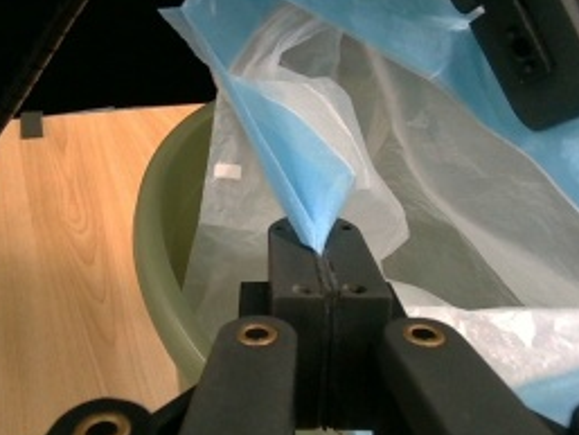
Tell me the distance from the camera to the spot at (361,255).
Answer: around 0.094 m
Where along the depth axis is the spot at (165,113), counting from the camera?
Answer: around 0.566 m
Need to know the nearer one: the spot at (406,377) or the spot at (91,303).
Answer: the spot at (406,377)
